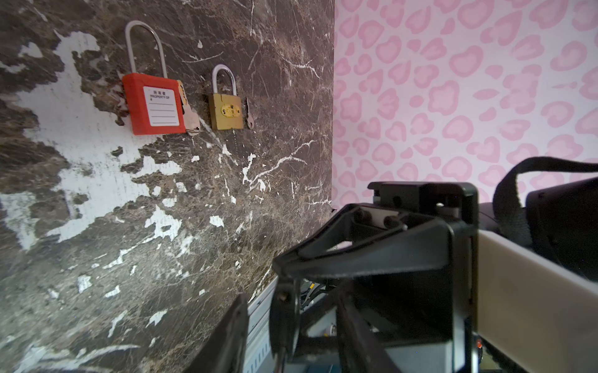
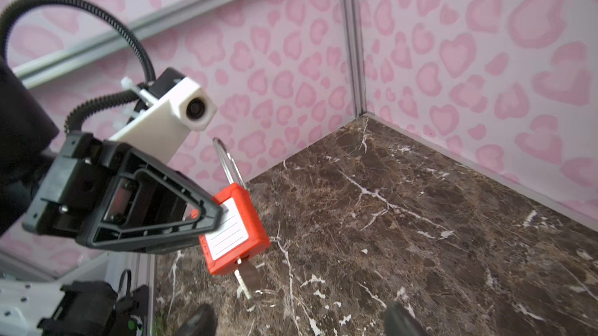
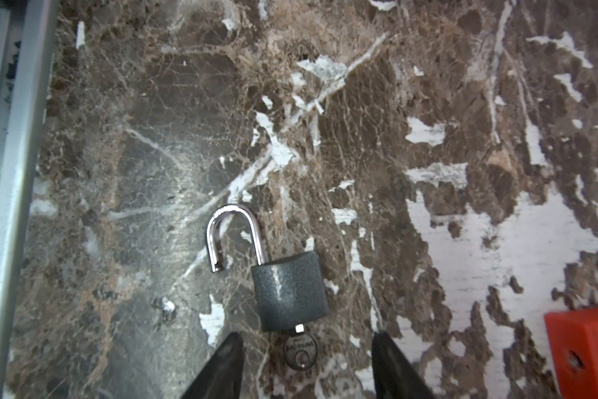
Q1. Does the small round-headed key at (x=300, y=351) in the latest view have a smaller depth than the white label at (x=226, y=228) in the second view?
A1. Yes

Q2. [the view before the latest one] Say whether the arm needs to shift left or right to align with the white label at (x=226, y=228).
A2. left

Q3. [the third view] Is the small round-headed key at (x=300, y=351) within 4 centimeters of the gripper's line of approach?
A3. Yes

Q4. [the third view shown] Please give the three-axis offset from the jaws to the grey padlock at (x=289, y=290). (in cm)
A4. left 0.7; up 0.1; forward 2.5

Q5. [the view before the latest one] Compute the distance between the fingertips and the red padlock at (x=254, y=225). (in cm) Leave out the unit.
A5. 6.5

